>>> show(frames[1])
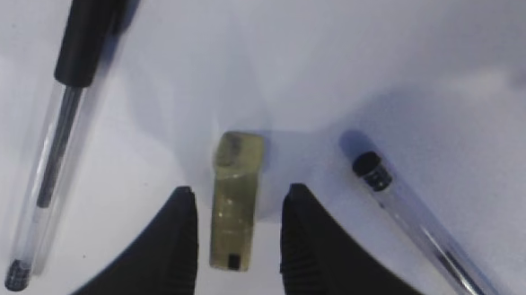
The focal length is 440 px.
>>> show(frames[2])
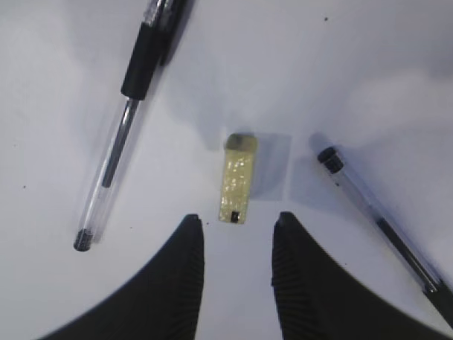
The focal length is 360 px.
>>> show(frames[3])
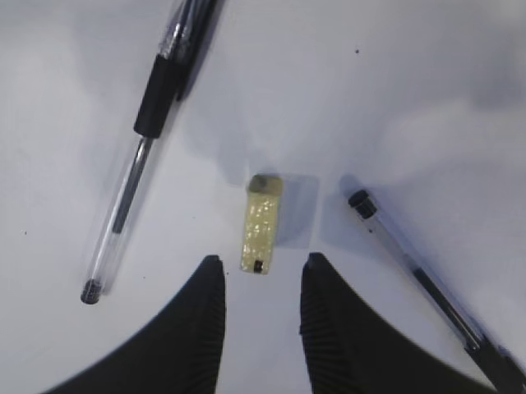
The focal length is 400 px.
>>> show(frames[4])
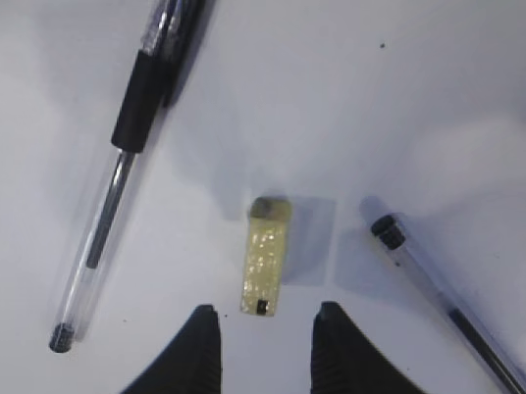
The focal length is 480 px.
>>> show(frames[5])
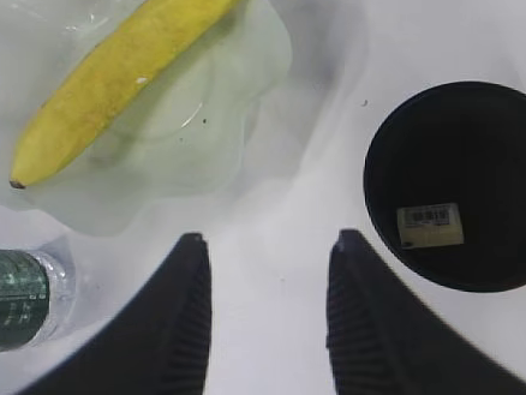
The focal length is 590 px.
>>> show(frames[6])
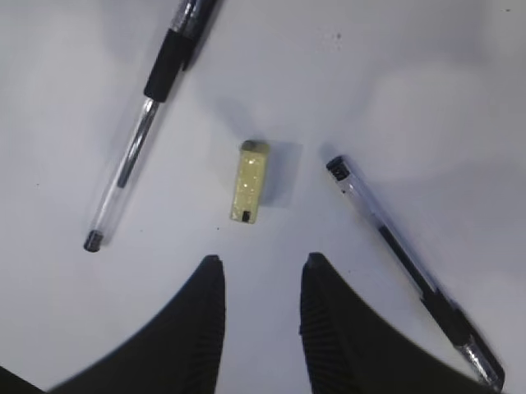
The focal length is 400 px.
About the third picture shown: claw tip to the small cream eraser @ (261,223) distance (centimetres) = 3
